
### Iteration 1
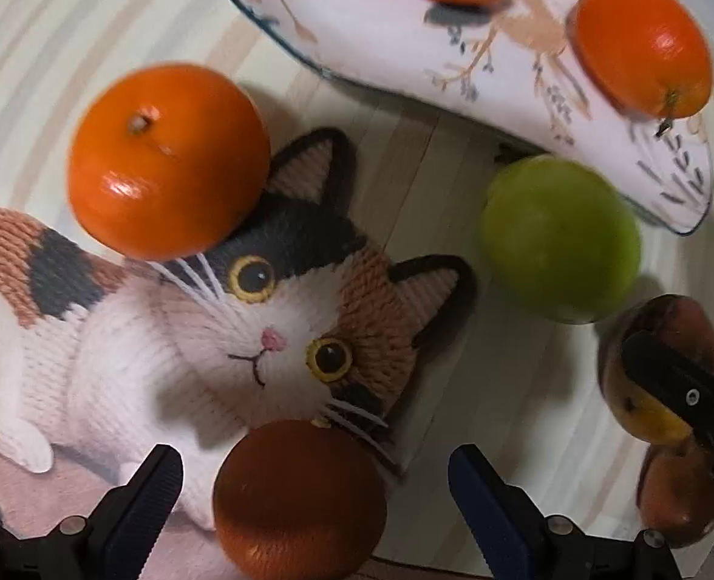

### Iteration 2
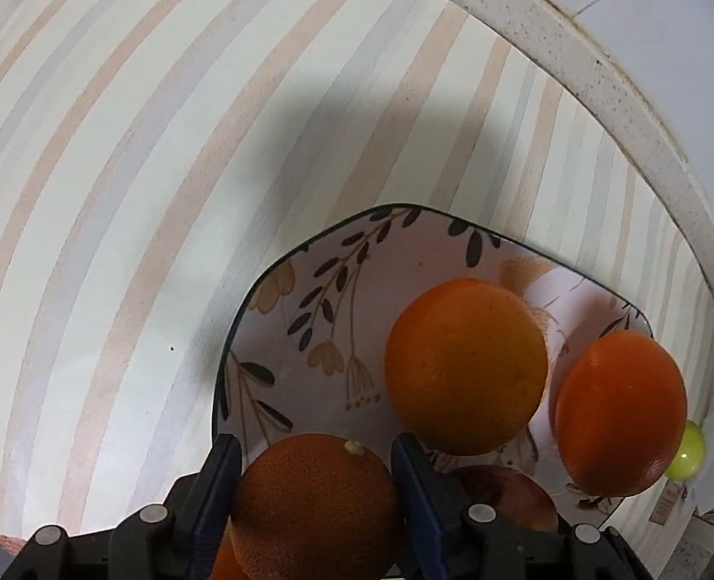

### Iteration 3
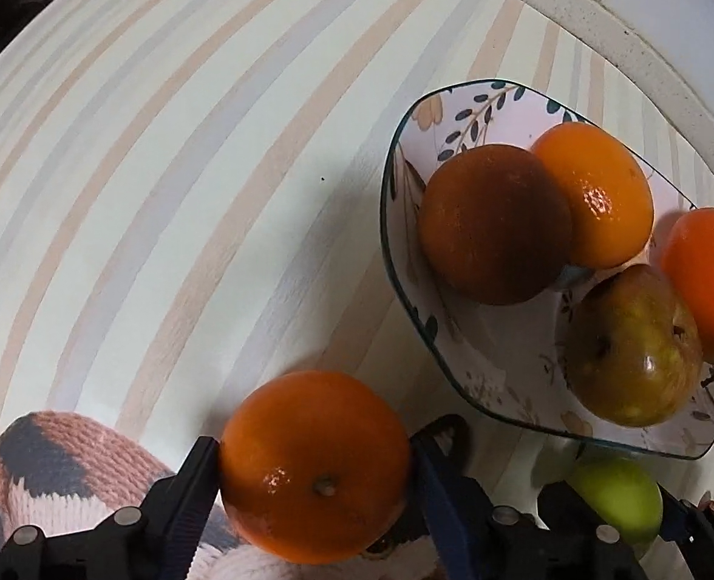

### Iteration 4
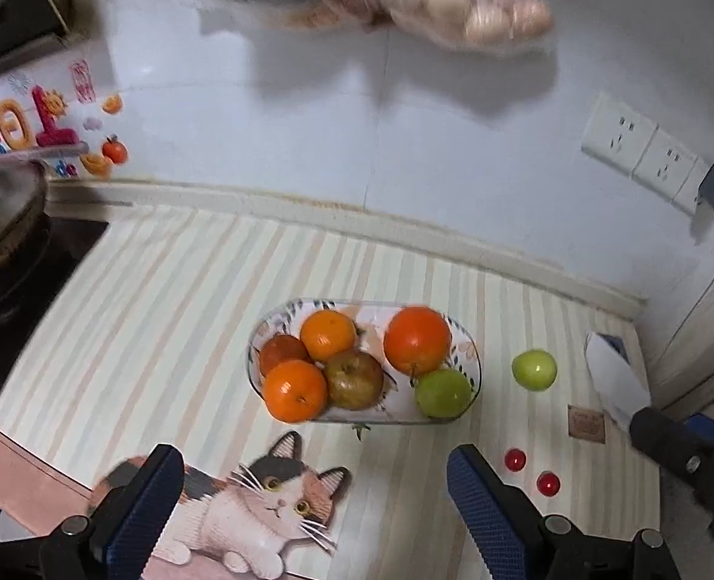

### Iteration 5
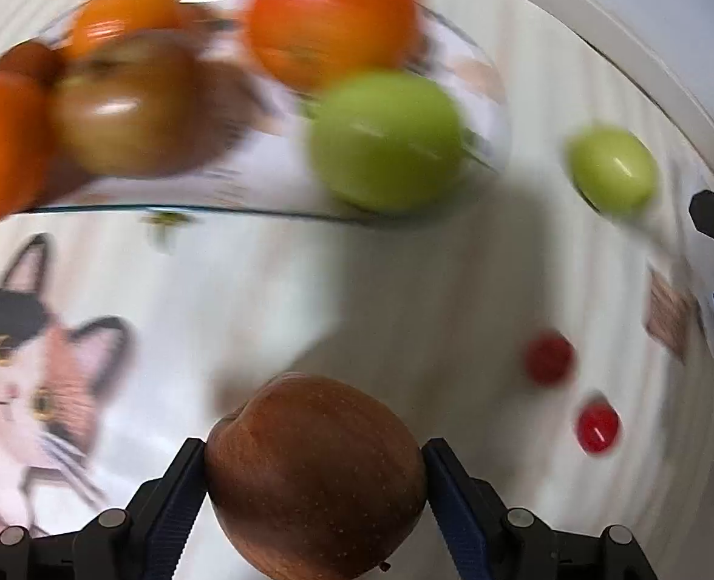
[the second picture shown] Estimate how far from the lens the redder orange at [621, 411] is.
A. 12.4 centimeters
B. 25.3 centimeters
A. 12.4 centimeters
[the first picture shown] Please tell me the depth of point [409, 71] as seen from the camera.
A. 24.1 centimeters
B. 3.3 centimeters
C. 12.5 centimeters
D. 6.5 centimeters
C. 12.5 centimeters
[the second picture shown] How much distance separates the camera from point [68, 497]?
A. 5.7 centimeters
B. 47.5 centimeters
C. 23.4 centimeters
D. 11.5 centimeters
D. 11.5 centimeters
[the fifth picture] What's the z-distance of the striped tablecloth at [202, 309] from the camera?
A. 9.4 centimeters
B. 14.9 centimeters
B. 14.9 centimeters
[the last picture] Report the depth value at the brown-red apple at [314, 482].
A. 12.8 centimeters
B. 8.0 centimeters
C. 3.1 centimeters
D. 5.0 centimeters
B. 8.0 centimeters
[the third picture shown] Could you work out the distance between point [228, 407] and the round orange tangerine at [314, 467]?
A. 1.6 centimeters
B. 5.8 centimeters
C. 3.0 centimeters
B. 5.8 centimeters
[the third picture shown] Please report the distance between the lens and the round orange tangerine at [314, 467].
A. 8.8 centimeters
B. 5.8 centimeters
A. 8.8 centimeters
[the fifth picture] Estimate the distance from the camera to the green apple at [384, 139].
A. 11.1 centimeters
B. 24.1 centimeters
A. 11.1 centimeters
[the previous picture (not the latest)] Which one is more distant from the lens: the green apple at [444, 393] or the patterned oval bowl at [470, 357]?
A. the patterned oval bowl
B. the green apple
A. the patterned oval bowl
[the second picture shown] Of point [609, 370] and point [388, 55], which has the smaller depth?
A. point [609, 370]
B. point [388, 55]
A. point [609, 370]
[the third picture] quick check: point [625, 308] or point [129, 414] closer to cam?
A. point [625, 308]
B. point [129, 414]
A. point [625, 308]
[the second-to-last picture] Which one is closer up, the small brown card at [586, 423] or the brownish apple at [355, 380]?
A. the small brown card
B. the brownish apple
B. the brownish apple
